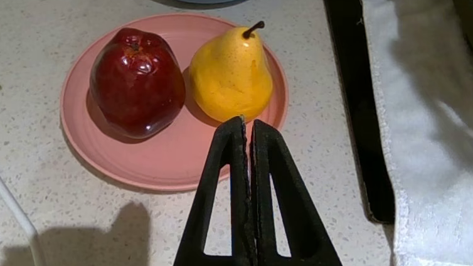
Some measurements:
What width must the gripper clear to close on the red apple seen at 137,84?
7.6 cm wide.
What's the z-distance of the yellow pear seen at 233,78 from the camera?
The yellow pear seen at 233,78 sits about 31.6 cm away.
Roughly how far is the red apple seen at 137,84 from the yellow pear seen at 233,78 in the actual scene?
7.3 cm
